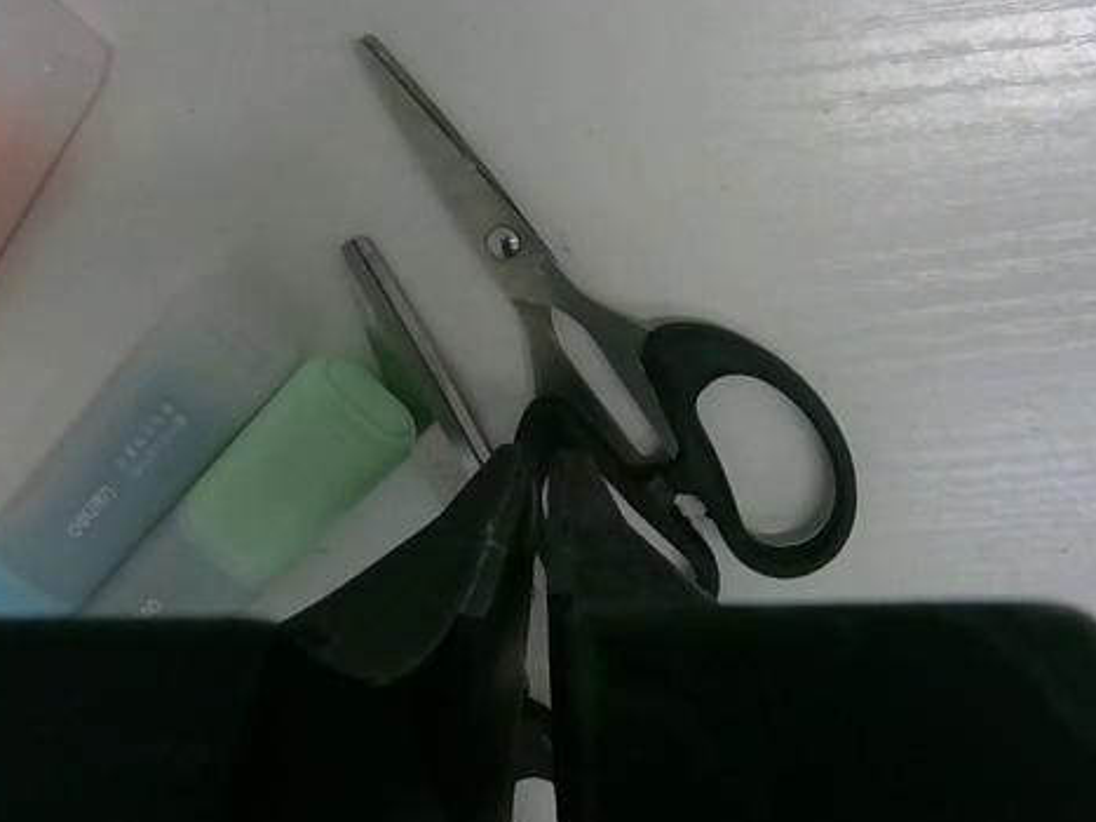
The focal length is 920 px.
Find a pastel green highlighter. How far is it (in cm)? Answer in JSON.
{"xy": [332, 430], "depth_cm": 15.3}
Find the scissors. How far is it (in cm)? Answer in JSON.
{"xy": [667, 362], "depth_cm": 15.6}
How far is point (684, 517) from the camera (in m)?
0.167
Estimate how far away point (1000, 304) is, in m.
0.147
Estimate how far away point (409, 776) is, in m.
0.063
